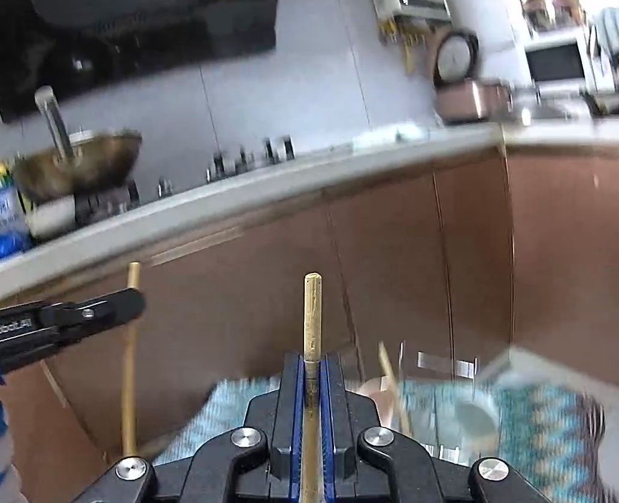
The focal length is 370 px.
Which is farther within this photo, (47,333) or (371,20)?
(371,20)

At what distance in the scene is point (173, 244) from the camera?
555 millimetres

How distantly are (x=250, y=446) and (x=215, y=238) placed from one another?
53.4 centimetres

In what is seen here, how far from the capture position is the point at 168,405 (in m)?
0.59

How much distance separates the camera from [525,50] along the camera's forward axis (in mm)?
1135

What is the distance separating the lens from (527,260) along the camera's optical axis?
3.087ft

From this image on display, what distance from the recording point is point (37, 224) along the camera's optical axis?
534mm

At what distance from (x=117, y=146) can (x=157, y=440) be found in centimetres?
57.9

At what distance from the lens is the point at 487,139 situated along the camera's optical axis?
0.85 m

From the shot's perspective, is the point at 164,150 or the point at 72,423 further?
the point at 164,150

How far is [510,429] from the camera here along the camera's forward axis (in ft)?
1.22

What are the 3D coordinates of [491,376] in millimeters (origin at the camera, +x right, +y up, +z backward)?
(600, -406, -1059)

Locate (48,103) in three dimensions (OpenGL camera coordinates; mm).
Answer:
(-359, 210, -388)

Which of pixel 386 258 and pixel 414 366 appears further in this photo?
pixel 386 258

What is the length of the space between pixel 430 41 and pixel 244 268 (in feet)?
4.39

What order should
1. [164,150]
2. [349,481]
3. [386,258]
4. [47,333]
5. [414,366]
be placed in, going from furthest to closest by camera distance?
[164,150] > [386,258] > [414,366] > [47,333] > [349,481]

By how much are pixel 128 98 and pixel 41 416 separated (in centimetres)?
89.5

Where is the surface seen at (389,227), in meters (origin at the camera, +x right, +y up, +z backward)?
(0.164, 0.049, -0.750)

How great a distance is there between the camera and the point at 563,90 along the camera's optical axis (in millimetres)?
1050

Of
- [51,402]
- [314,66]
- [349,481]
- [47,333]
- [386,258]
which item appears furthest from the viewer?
[314,66]

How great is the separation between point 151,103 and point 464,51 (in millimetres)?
1230

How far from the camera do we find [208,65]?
3.437 feet

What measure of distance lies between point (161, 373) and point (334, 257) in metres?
0.38
